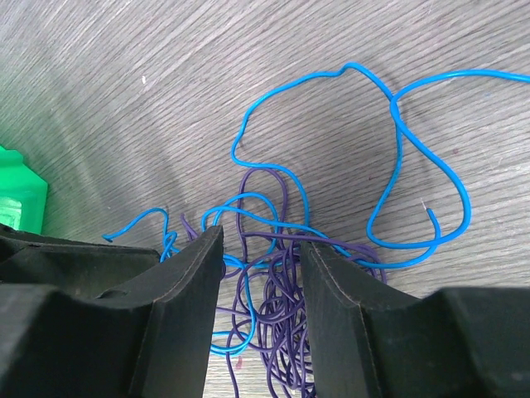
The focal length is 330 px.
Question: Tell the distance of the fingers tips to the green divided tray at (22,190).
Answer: 19.0 cm

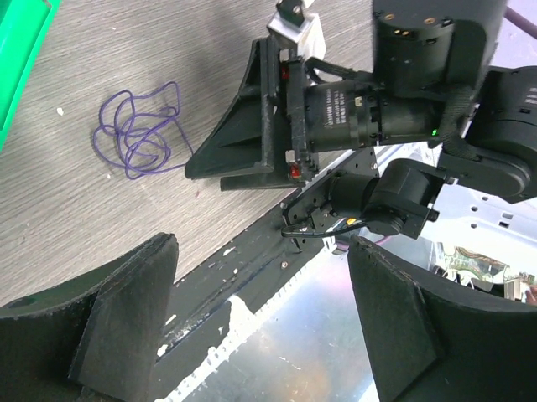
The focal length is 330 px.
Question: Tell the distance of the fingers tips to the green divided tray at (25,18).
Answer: 20.5 cm

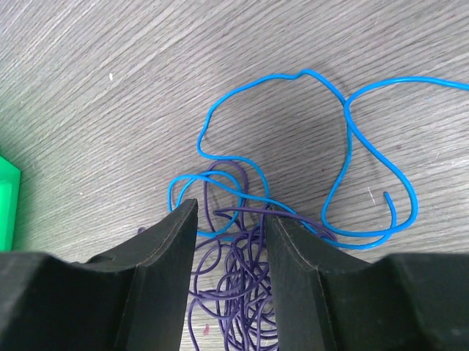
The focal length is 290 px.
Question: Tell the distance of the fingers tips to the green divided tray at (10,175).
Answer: 19.3 cm

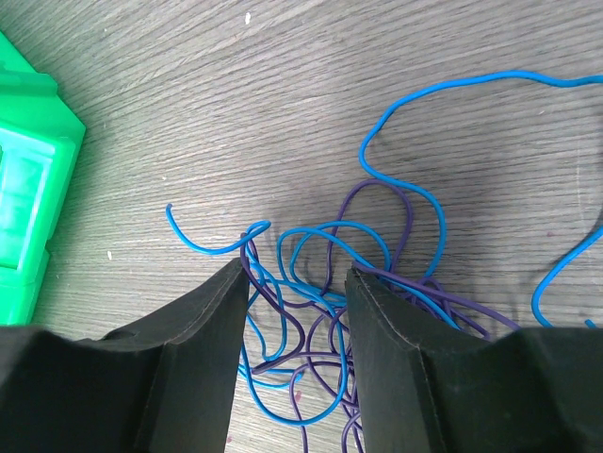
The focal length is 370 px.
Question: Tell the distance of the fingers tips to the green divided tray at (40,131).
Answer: 14.7 cm

